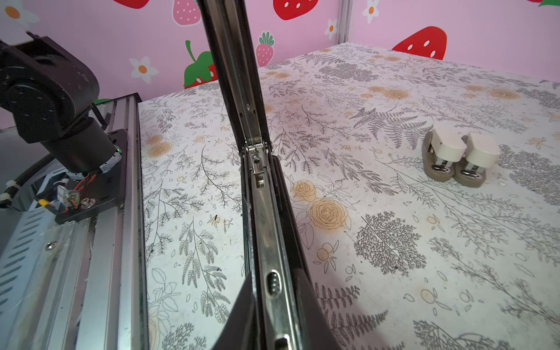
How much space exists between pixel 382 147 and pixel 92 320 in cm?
35.8

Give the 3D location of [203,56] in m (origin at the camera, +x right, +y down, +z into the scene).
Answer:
(-0.212, -0.307, 0.567)

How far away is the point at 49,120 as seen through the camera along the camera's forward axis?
223 mm

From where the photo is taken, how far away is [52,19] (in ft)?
1.327

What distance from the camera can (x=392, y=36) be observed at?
0.611m

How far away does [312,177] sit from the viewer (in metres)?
0.252

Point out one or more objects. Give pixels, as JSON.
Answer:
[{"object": "bare metal staple rail", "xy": [263, 230]}]

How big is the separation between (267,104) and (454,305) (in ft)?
1.256

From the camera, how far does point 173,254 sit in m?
0.196

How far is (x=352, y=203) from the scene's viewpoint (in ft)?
0.715

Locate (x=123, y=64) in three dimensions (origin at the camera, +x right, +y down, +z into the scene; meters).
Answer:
(-0.385, -0.250, 0.493)

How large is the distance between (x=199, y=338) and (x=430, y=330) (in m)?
0.166

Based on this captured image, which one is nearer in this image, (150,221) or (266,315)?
(266,315)

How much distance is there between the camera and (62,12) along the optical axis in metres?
0.406

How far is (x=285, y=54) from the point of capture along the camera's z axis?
685mm

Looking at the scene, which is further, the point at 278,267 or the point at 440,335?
the point at 440,335

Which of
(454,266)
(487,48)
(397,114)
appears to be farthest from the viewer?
(487,48)

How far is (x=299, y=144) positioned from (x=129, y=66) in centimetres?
50.3
